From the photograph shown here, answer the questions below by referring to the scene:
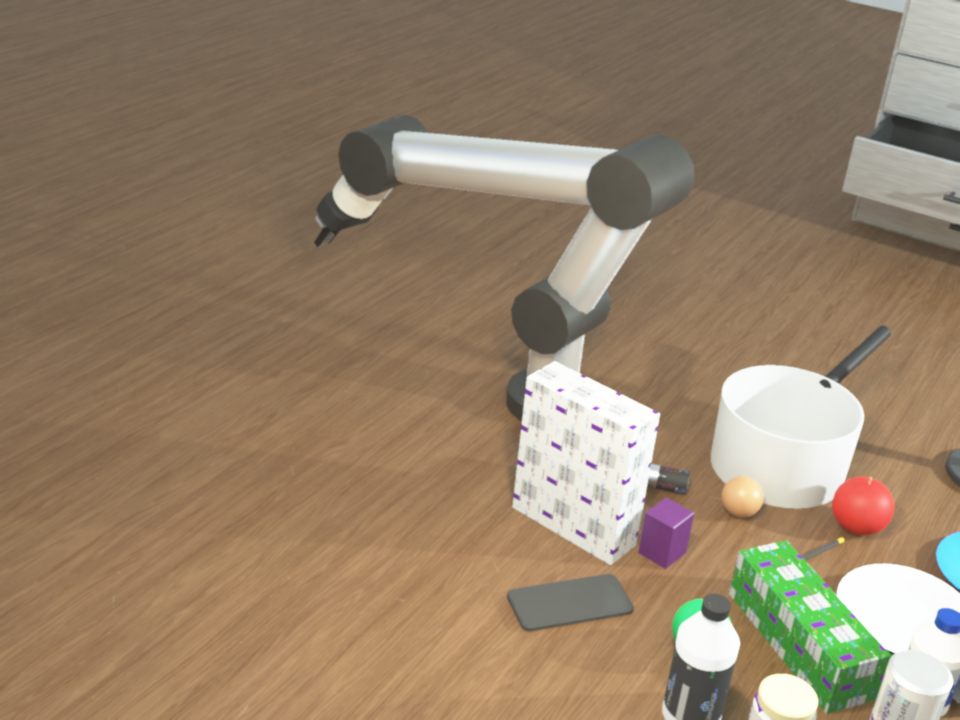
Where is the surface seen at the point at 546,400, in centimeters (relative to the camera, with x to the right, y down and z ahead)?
(8.5, 5.2, 159.8)

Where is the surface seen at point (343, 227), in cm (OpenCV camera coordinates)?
(-22.3, -21.7, 204.5)

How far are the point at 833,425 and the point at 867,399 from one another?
20.1 cm

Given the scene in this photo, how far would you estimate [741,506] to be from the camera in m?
1.704

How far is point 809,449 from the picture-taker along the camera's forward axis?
1708mm

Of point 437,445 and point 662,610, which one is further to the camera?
point 437,445

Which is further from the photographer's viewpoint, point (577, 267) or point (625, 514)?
point (577, 267)

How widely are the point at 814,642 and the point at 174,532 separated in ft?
2.645

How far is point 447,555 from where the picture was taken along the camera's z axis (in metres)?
1.620

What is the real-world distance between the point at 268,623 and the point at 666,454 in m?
0.664

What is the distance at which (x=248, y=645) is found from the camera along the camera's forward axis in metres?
1.456

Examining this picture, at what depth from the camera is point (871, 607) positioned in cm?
159.0

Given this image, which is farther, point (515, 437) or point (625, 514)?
point (515, 437)

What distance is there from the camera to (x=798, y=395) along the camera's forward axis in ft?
6.186

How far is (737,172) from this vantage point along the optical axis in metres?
2.827

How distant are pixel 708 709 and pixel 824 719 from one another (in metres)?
0.155

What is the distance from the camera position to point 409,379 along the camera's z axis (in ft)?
6.484
